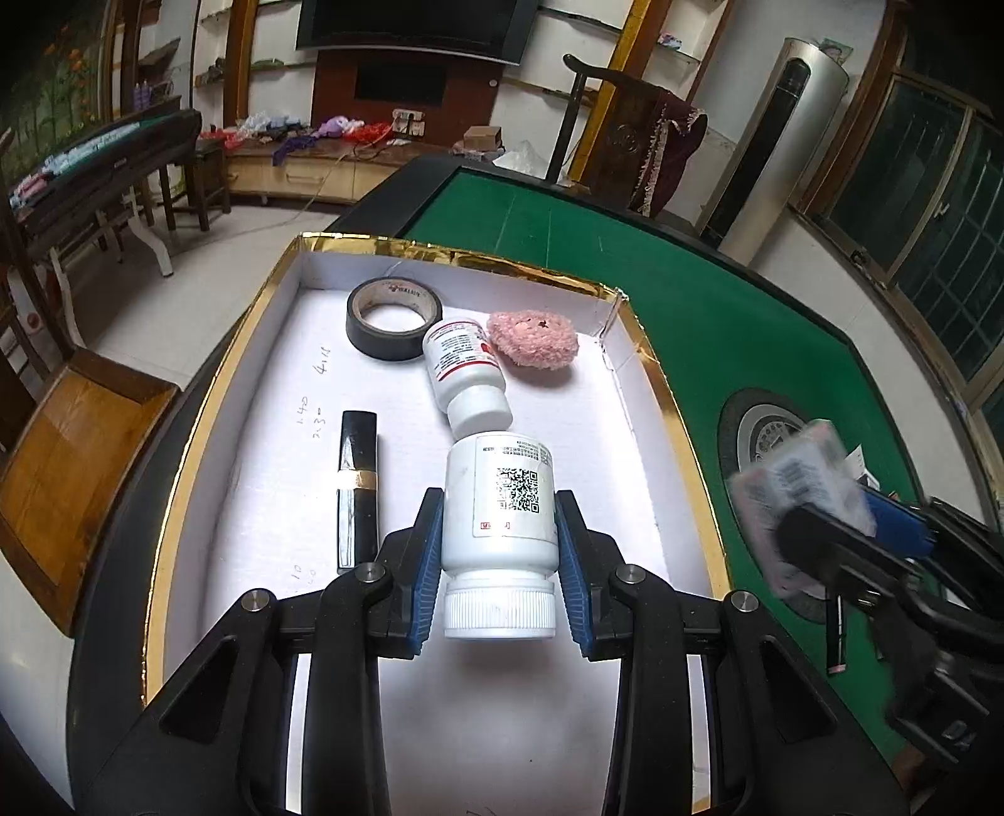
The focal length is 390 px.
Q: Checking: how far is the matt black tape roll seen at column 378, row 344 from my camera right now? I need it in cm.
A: It's 20.4 centimetres away.
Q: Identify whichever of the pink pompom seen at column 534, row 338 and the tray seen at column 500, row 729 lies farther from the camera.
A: The pink pompom is the farther one.
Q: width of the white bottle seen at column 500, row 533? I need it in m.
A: Around 0.030 metres, I'd say.
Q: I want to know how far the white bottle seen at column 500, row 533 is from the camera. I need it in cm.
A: 9.1 centimetres.
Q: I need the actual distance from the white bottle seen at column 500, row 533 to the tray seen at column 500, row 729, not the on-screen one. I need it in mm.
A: Roughly 102 millimetres in a straight line.
